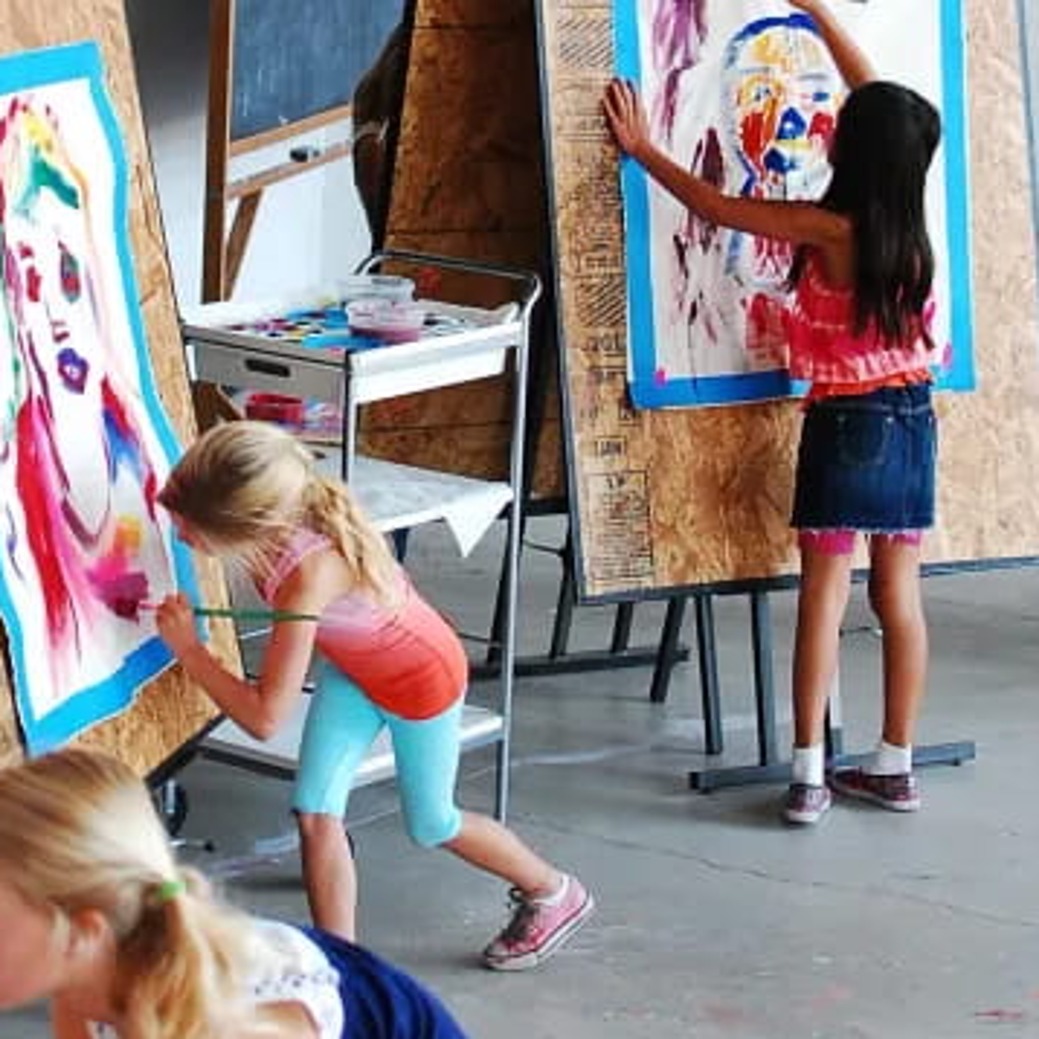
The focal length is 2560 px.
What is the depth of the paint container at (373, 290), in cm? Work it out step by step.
Opposite edges: (341, 288), (415, 289)
Real size ≈ 13.5 cm
Apparent size = √((415 - 341)² + (289 - 288)²) = 74 px
Depth = focal length · real size / apparent size = 2560 · 13.5 / 74 = 467.0 cm
